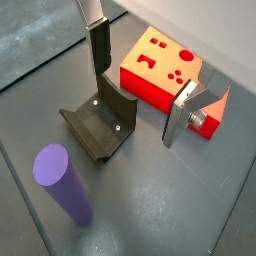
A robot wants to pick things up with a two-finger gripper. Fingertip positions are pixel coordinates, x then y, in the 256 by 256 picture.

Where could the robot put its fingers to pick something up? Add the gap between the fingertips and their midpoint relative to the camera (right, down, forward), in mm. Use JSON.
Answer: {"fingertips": [[39, 205], [81, 157]], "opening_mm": 55, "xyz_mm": [-69, 43, 169]}

